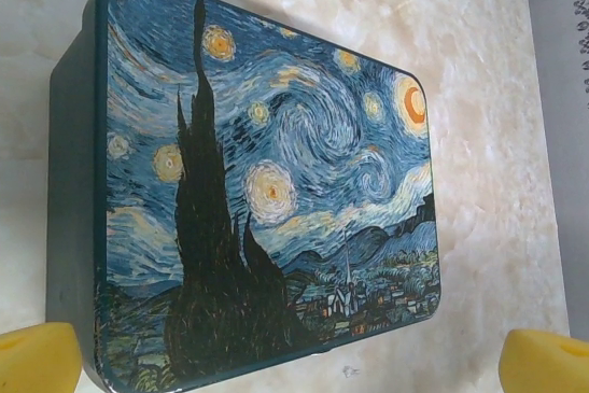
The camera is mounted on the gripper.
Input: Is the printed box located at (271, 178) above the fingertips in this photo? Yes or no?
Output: yes
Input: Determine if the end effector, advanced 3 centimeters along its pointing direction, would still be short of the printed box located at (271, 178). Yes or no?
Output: yes
